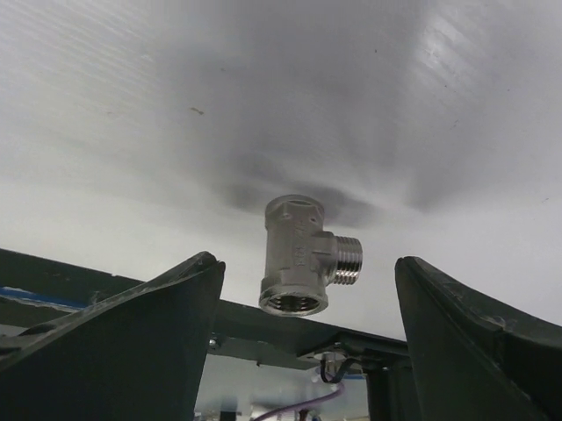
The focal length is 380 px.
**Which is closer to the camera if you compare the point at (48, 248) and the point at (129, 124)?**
The point at (129, 124)

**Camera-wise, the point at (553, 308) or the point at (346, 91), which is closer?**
The point at (346, 91)

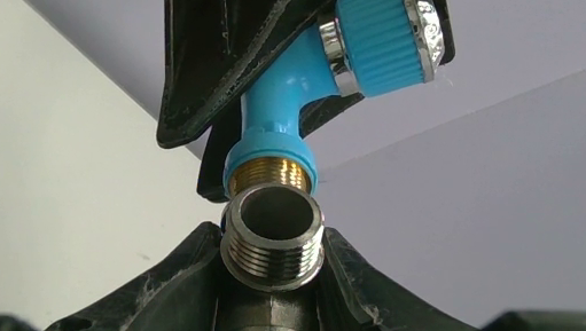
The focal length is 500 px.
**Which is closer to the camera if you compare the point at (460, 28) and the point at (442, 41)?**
The point at (442, 41)

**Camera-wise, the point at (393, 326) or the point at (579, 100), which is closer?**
The point at (393, 326)

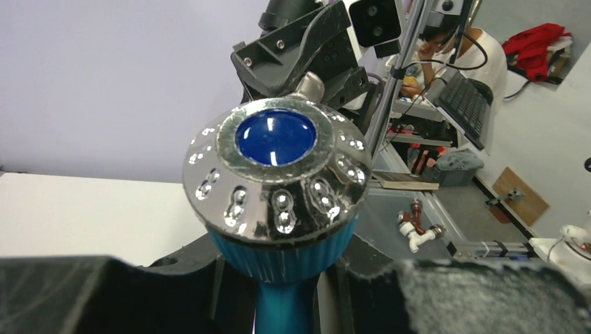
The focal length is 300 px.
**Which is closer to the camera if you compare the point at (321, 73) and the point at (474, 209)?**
The point at (321, 73)

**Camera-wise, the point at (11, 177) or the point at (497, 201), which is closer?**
The point at (11, 177)

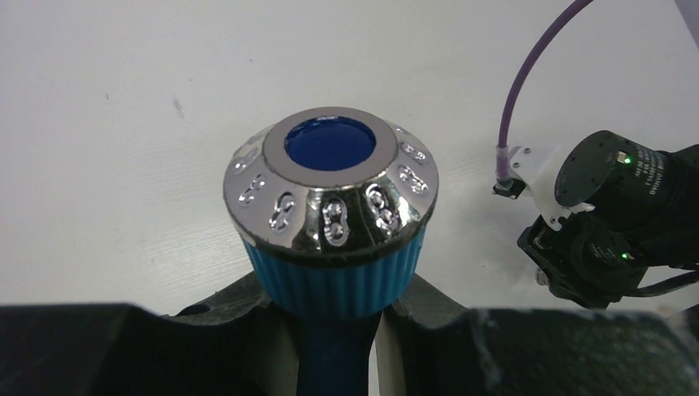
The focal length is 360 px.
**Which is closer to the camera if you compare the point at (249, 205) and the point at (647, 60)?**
The point at (249, 205)

